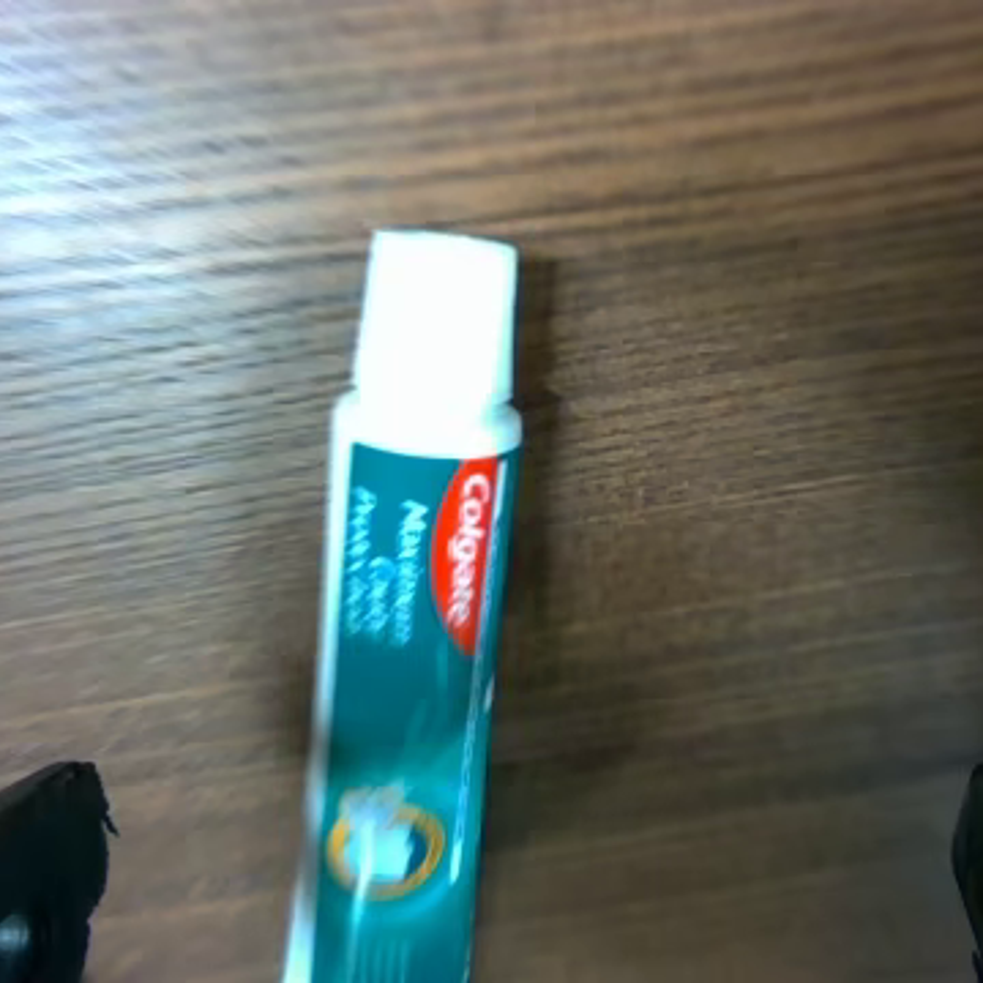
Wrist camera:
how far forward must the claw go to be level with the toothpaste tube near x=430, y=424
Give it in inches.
0.8 inches.
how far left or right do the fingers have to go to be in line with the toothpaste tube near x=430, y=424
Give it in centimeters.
Left: 1.1 centimeters.
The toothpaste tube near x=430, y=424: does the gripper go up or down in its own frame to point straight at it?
Up.
